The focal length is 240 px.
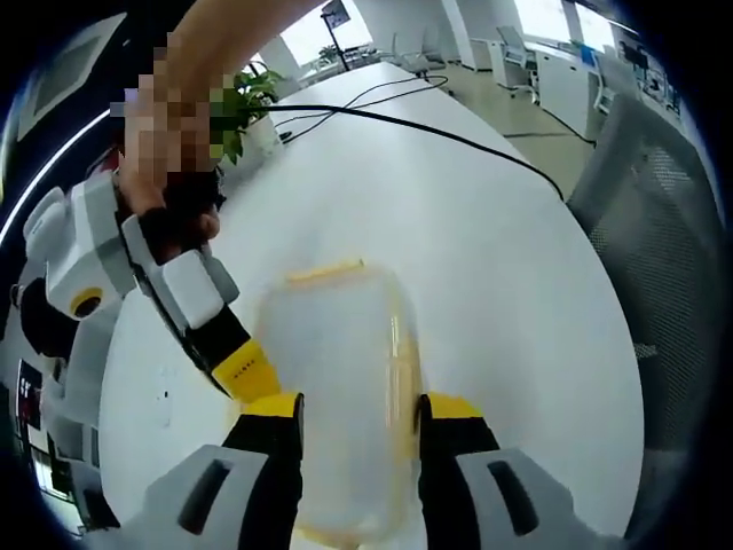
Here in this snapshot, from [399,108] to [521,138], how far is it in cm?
200.5

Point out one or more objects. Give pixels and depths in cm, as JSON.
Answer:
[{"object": "white table", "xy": [515, 285], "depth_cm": 18.4}, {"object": "yellow latch", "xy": [328, 273], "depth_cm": 26.3}]

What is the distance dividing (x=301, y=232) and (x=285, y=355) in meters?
0.169

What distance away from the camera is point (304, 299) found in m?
0.255

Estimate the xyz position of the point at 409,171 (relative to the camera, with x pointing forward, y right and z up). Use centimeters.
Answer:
(31.2, 6.5, 15.9)

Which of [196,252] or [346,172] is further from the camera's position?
[346,172]

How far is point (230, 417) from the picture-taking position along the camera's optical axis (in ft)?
0.681

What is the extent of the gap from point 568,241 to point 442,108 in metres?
0.411

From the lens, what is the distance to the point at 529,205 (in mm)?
218

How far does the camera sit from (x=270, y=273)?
29.6 centimetres

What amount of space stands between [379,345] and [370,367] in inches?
0.80

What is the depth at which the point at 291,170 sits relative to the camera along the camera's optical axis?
44.6 centimetres

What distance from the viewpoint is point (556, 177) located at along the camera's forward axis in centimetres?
126.1

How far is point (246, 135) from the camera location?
1.506ft

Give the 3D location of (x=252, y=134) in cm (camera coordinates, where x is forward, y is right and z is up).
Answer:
(46.5, -27.0, 36.5)

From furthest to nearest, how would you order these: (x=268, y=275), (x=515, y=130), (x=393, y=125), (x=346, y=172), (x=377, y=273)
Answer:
1. (x=515, y=130)
2. (x=393, y=125)
3. (x=346, y=172)
4. (x=268, y=275)
5. (x=377, y=273)

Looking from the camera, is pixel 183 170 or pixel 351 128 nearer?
pixel 183 170

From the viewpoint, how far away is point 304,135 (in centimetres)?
55.2
